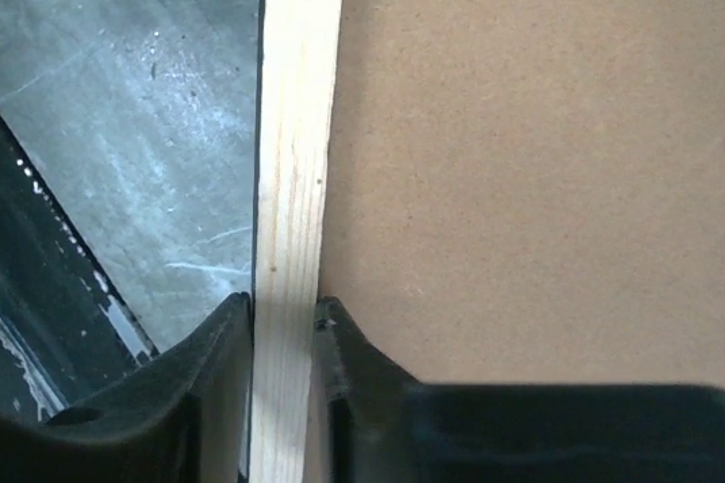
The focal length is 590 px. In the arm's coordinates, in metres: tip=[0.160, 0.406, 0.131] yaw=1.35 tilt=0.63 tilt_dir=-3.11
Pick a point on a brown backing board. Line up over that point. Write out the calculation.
Brown backing board: pixel (597, 218)
Spot straight below the gripper: (284, 306)
Offset right in the picture ~ 0.091 m
Offset up in the picture ~ 0.012 m
Picture right, in the arm's axes = (cos(yaw), sin(yaw)) = (cos(1.35), sin(1.35)) = (0.219, 0.976)
Picture up, in the arm's axes = (-sin(yaw), cos(yaw)) = (-0.976, 0.219)
Move = offset right * picture right + offset up * picture up = 0.091 * (0.219, 0.976) + 0.012 * (-0.976, 0.219) = (0.008, 0.091) m
New position = tip + move = (0.160, 0.406) + (0.008, 0.091) = (0.168, 0.497) m
Length of the move = sqrt(0.008**2 + 0.091**2) = 0.091 m
Lined up to begin with (within 0.02 m)? 0.091 >= 0.02, so no
